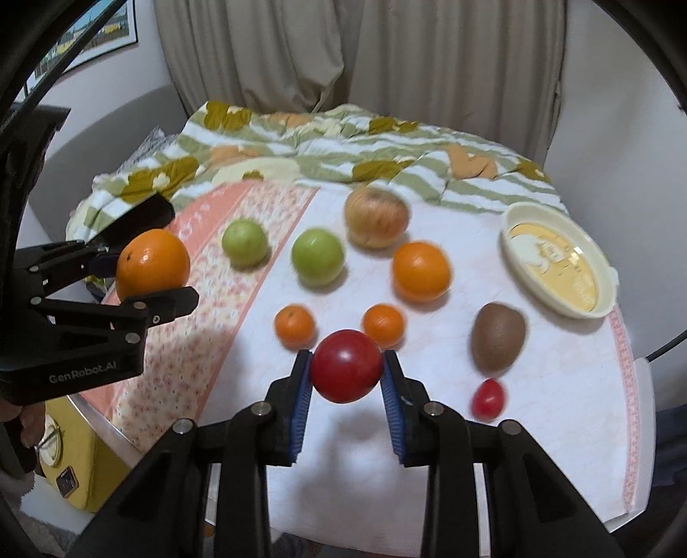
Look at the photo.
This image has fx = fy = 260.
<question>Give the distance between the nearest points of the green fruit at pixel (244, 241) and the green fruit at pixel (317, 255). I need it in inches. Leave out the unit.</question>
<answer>1.8</answer>
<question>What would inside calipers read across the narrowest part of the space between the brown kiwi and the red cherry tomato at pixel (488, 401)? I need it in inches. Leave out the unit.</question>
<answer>0.4</answer>
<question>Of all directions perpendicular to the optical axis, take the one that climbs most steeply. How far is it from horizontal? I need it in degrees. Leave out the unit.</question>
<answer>39</answer>
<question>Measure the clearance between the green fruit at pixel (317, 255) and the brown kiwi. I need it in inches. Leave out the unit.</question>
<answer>5.1</answer>
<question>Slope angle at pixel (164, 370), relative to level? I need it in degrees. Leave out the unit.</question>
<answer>0</answer>
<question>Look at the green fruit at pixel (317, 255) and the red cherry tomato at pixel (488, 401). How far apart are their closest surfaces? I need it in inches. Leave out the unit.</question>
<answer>6.2</answer>
